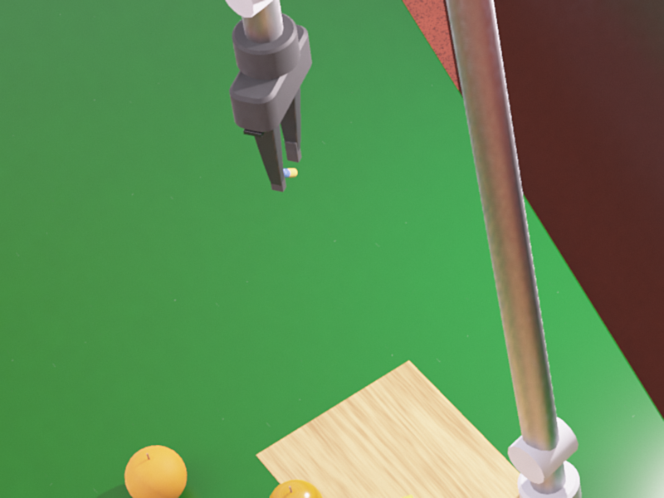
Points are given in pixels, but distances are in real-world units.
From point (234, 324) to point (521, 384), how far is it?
0.569m

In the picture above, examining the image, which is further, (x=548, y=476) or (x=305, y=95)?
(x=305, y=95)

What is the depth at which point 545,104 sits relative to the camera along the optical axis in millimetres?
3314

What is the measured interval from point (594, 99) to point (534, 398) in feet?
2.917

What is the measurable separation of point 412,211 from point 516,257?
69.9cm

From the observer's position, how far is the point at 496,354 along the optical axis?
2.556 m

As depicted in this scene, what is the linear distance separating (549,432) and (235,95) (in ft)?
1.682

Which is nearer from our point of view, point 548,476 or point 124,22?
point 548,476

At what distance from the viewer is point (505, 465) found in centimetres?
243.2

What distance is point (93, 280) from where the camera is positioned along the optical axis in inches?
109.32

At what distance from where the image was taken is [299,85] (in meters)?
2.271

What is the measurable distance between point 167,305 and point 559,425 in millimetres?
643

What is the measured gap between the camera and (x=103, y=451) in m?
2.559

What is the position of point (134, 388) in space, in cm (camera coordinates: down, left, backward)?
(17.9, 25.4, -262.5)

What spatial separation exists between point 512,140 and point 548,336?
636 millimetres

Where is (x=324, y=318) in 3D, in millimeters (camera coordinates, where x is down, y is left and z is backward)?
(90, 9, -2652)

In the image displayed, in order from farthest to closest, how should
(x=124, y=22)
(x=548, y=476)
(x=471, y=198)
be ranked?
(x=124, y=22) > (x=471, y=198) > (x=548, y=476)

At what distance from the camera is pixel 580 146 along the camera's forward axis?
3.191 m

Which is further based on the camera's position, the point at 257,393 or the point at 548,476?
the point at 257,393

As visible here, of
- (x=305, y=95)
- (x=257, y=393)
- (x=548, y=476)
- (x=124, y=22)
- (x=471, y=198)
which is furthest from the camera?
(x=124, y=22)

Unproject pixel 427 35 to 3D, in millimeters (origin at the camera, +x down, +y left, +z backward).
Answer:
(-442, -198, -4209)

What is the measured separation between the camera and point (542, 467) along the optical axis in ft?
7.502

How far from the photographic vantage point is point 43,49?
3152 mm
